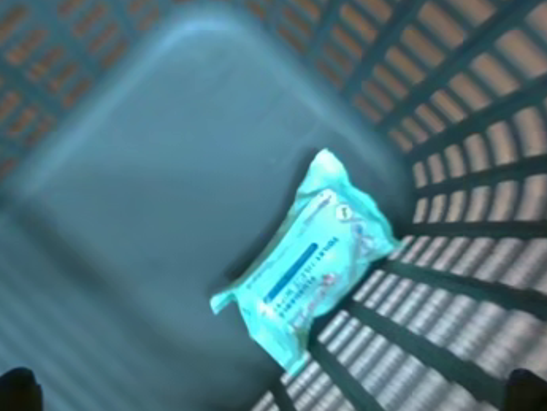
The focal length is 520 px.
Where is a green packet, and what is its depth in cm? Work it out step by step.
Position in the image: (335, 237)
Opposite edges: (251, 334), (363, 192)
Apparent span = sqrt((363 - 251)^2 + (334 - 192)^2) = 181 px
Actual span ≈ 12.3 cm
Depth = focal length * actual span / apparent span = 520 * 12.3 / 181 = 35.3 cm
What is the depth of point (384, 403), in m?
0.219
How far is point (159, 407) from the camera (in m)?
0.354
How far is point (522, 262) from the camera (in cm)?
20.9
